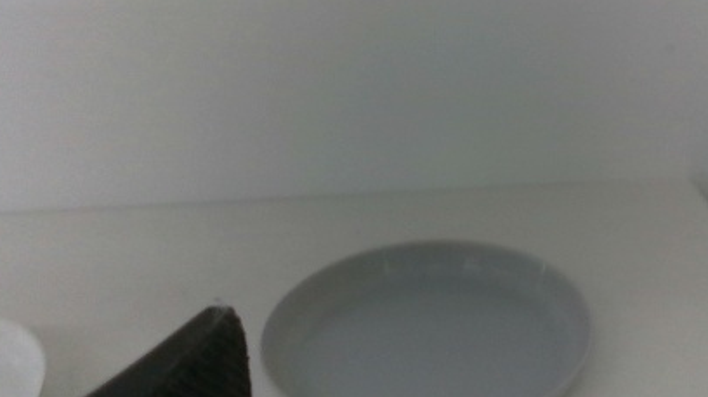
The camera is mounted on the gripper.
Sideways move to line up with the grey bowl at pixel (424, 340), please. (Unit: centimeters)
Roughly 2.1 centimetres to the left.
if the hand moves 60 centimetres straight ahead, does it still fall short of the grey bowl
no
